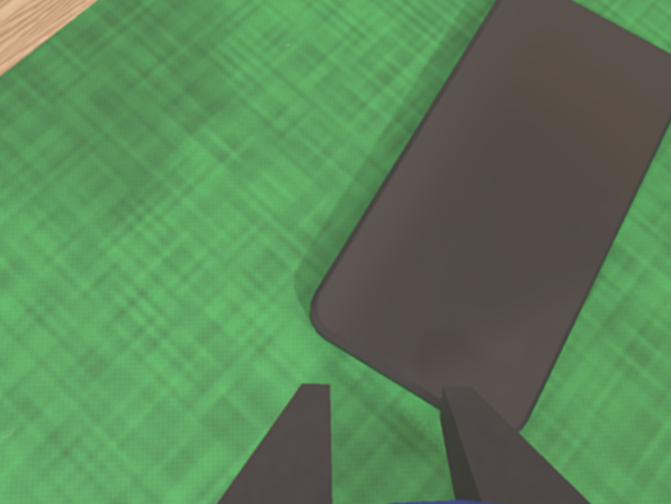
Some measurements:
The phone located at 502,204 sits 21.6 cm from the camera.
Looking through the camera, the surface at 547,301 is about 20.8 cm away.
The camera sees the surface at 249,118 at a depth of 22.4 cm.
The phone located at 502,204 and the surface at 547,301 are 3.4 cm apart.
